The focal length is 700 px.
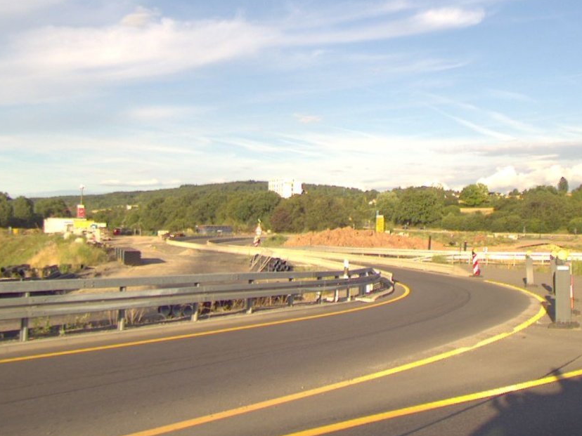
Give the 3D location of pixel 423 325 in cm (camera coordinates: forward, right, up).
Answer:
(1370, 259, -203)

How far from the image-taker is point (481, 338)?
11.4m

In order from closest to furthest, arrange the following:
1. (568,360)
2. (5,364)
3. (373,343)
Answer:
(5,364) → (568,360) → (373,343)

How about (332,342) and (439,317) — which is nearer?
(332,342)

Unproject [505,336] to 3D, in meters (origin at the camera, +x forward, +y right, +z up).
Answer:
(11.92, 3.64, -1.95)

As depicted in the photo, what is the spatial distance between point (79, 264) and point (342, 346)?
4006cm

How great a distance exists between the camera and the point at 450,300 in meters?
21.1

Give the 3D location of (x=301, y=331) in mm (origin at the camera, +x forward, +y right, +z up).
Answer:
(12496, 180, -1963)

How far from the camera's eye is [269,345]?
1085 centimetres

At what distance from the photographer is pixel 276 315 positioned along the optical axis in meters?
15.0

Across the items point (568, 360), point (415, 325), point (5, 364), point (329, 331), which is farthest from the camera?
point (415, 325)

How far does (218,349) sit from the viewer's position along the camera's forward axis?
10.1 m

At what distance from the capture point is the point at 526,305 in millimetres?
18422

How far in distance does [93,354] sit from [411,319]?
731 centimetres

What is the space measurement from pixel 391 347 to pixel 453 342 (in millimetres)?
1164

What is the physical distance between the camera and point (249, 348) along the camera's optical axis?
1030cm

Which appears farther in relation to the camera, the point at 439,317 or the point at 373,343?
the point at 439,317

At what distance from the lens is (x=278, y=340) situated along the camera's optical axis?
1143 cm

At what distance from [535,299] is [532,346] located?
11.3 metres

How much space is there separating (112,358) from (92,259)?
4056 cm

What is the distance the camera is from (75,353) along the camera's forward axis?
9735 millimetres

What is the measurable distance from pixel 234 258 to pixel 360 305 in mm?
36971

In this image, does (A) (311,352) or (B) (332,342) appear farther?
(B) (332,342)
